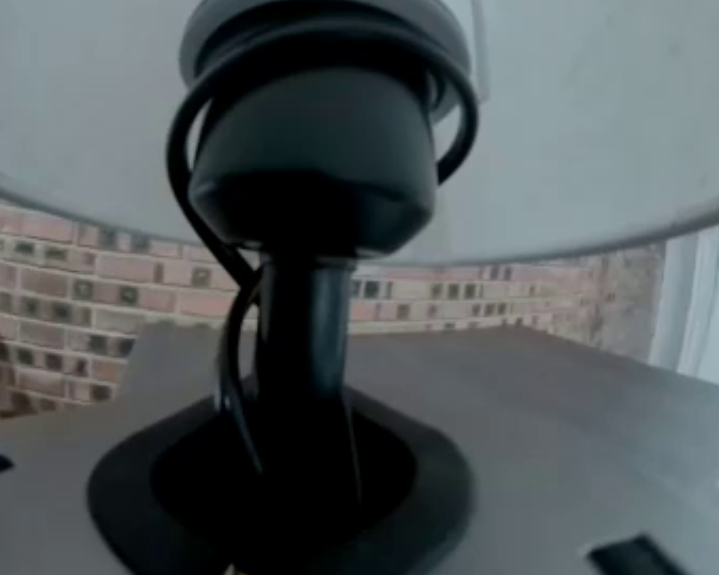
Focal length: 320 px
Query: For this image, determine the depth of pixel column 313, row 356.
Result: The depth is 3.5 inches.
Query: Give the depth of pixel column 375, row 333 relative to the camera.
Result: Around 34.6 inches.
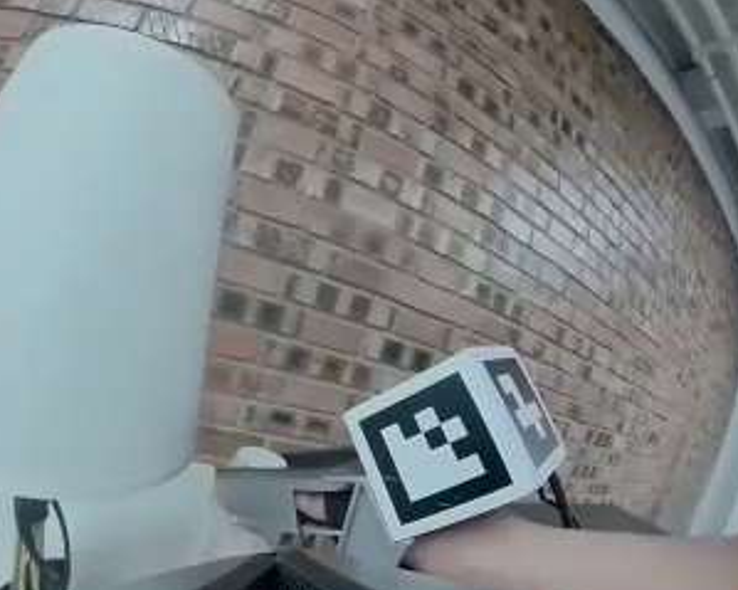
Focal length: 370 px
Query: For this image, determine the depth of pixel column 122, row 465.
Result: The depth is 4.1 inches.
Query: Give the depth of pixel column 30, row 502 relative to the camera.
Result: Around 4.7 inches.
